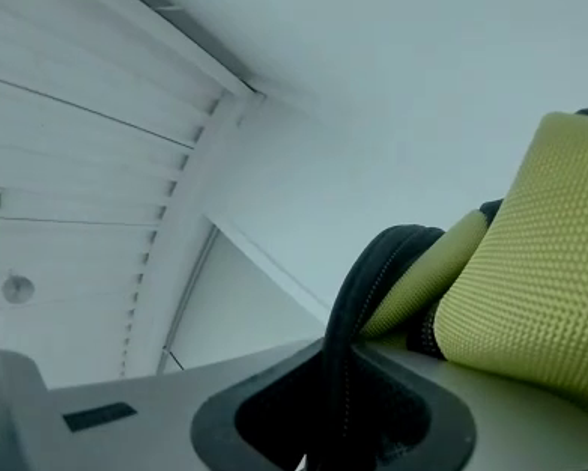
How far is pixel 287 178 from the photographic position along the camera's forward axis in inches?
52.92

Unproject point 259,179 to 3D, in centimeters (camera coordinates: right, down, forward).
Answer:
(-22.4, -35.0, 143.7)

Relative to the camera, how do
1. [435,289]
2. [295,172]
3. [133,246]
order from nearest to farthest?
[435,289] < [295,172] < [133,246]

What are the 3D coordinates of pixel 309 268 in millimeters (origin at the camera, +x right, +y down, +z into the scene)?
(82, 188, 1287)

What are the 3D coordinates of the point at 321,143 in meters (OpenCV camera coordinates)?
(0.143, -0.528, 1.245)

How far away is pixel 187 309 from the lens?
6.466ft

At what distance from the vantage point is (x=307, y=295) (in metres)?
1.294

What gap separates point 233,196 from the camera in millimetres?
1532

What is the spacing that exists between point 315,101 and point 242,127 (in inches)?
24.45

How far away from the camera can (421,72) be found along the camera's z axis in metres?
0.412

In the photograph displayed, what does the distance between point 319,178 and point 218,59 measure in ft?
3.323

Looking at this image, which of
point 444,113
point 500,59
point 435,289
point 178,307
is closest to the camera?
point 435,289

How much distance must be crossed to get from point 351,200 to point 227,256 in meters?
1.021

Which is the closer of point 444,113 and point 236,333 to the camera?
point 444,113

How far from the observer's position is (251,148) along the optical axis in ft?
4.811

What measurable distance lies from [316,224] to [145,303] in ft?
5.770

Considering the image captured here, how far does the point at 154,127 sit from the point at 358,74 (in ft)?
4.183

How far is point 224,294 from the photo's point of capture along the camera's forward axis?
5.708 feet

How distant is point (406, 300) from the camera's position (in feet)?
0.287

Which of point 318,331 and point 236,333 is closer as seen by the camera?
point 318,331

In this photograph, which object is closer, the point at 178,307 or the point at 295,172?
the point at 295,172

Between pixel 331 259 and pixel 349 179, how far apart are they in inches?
17.56

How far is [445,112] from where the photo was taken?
0.472 metres
